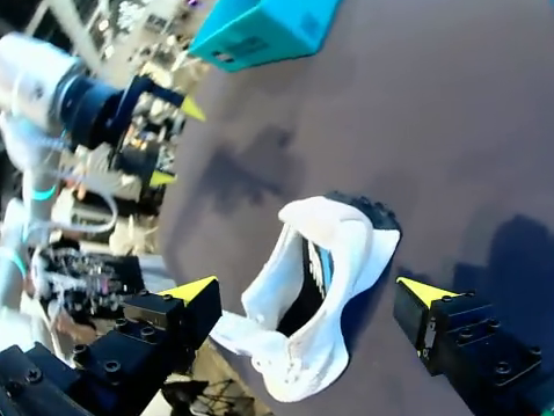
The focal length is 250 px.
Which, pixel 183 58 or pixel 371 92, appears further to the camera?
pixel 183 58

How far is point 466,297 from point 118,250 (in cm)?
438.8

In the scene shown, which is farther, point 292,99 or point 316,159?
point 292,99

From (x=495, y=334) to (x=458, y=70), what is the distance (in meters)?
0.282

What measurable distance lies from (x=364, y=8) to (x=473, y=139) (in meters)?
0.305

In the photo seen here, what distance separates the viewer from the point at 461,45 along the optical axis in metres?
0.181

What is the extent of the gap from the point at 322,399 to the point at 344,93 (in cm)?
45.0

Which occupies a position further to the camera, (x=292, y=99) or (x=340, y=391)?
(x=292, y=99)

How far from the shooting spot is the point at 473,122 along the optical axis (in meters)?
0.179

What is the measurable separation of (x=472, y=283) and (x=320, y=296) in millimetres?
155

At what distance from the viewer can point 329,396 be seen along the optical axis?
0.871 ft

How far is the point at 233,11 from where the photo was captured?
538 mm

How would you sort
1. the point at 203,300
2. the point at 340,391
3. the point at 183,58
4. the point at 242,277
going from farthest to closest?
the point at 183,58 > the point at 242,277 > the point at 340,391 > the point at 203,300

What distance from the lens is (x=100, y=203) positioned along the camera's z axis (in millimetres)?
2695

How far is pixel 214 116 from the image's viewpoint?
24.67 inches

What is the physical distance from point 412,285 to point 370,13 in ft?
1.365

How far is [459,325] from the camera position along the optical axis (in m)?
0.057

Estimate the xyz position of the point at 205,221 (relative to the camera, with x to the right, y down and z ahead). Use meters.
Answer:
(-0.172, 0.034, 0.570)

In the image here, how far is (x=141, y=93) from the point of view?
24.0 centimetres

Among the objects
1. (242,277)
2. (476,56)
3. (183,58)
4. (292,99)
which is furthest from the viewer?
(183,58)

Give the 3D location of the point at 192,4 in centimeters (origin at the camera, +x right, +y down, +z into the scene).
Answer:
(-240.5, -512.6, 437.6)

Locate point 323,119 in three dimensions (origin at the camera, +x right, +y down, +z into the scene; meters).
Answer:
(0.067, -0.128, 0.334)

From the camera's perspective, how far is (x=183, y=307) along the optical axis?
0.281 ft
